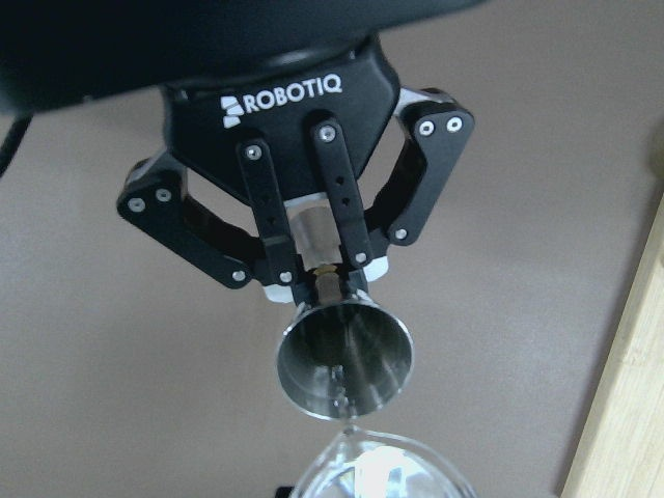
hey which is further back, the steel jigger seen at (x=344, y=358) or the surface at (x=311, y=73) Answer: The steel jigger seen at (x=344, y=358)
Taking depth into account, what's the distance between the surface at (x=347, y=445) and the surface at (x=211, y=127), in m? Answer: 0.297 m
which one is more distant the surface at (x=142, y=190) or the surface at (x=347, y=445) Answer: The surface at (x=347, y=445)
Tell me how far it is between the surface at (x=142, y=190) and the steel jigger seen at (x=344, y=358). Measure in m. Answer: 0.093 m
